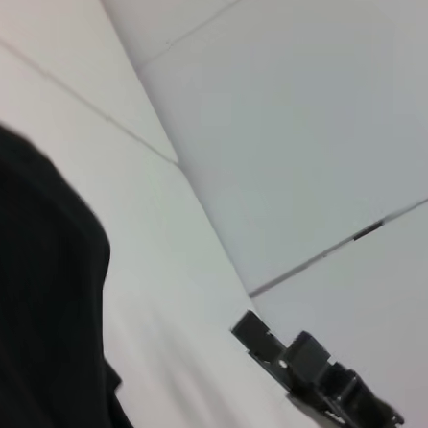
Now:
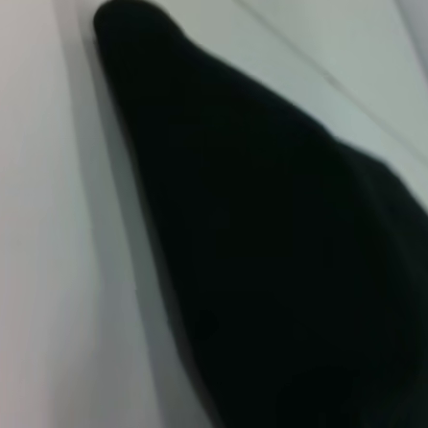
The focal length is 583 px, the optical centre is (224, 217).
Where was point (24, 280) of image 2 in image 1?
out of view
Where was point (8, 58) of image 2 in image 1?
out of view
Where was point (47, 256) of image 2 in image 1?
out of view
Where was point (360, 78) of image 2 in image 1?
out of view
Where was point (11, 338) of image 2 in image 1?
out of view
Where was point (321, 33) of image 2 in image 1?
out of view
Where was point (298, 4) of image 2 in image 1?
out of view
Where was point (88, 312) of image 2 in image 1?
out of view
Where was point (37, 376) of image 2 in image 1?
out of view
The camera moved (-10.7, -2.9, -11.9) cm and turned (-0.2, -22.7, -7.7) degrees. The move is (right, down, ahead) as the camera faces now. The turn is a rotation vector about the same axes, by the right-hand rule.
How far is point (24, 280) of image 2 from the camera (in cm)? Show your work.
Same point in image 1: out of view, so can't triangulate
Estimated depth ~ 17.1 cm
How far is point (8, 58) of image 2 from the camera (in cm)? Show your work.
Same point in image 1: out of view, so can't triangulate
Estimated depth ~ 20.4 cm
